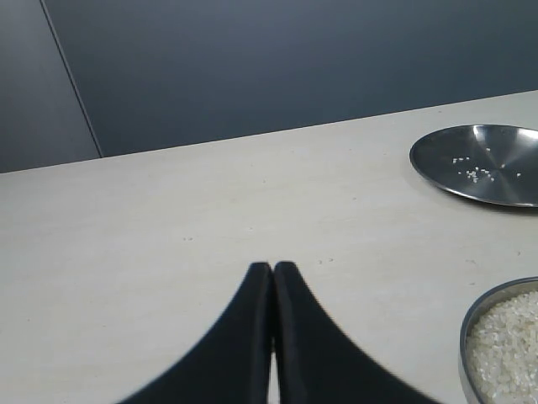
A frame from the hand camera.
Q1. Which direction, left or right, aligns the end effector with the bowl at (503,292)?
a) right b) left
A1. a

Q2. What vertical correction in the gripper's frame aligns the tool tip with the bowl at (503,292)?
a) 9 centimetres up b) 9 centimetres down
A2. b

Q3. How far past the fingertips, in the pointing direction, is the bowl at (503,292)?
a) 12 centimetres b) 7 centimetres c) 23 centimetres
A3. a

